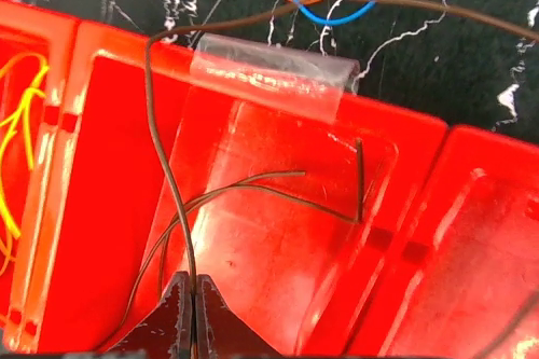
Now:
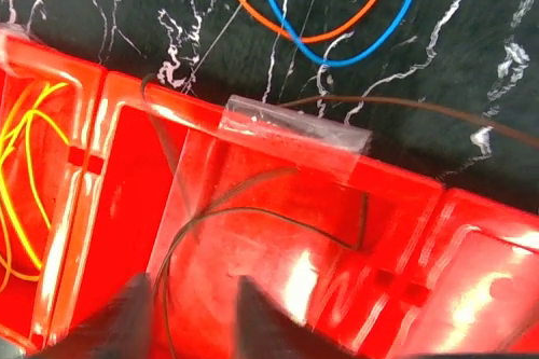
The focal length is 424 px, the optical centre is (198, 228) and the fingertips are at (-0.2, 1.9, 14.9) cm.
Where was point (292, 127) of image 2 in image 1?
[269, 63]
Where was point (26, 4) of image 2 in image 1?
out of view
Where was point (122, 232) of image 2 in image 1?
[110, 206]
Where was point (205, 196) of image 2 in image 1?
[203, 175]
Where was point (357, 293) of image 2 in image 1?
[355, 263]
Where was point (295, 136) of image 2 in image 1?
[270, 71]
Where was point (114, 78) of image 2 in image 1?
[87, 27]
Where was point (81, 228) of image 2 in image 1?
[56, 193]
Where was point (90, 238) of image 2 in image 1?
[64, 204]
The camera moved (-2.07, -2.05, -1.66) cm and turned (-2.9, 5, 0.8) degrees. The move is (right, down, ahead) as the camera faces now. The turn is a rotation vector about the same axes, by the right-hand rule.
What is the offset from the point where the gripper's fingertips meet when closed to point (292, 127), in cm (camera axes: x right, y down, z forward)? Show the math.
In image 1: (269, 63)
Lens distortion: small
With the camera's turn undone = (269, 63) rotated by (2.9, -5, -0.8) degrees = (230, 39)
Disparity in y = 39 - 127 = -88 px
Pixels from centre = 39 - 228 = -189 px
Depth = (focal length * move down - pixels from centre * move ahead) / disparity = (424 * (-2.05) - (-189) * (-1.66)) / (-88) = (-869.2 - 313.74) / (-88) = -1182.94 / (-88) = 13.4 cm
Right of the camera = (x - centre x) * depth / focal length = (292 - 198) * 13.4 / 424 = 3.0 cm
Down from the camera = (y - centre y) * depth / focal length = (127 - 228) * 13.4 / 424 = -3.2 cm
Offset = (right, down, depth) - fingertips = (3.0, -3.2, 13.4) - (-0.2, 1.9, 14.9) = (3.2, -5.1, -1.5) cm
Would closing now pinch that exact spot? no
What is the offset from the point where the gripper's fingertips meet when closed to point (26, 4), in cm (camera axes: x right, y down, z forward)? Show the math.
In image 1: out of view, so can't triangulate
Depth by eye ~ 24.1 cm
Right of the camera ~ -9.9 cm
Down from the camera ~ -12.9 cm
Offset = (right, down, depth) - fingertips = (-9.9, -12.9, 24.1) - (-0.2, 1.9, 14.9) = (-9.7, -14.8, 9.2) cm
Would closing now pinch that exact spot? no
